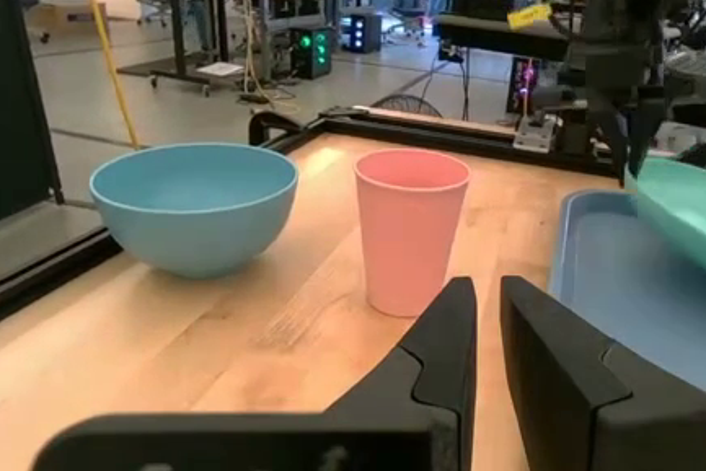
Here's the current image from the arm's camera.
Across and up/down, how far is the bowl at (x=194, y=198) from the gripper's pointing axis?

Left 218 millimeters; down 97 millimeters.

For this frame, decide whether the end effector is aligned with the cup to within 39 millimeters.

Nope.

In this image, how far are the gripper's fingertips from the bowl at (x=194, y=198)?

408 millimeters.

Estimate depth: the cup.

349 millimeters.

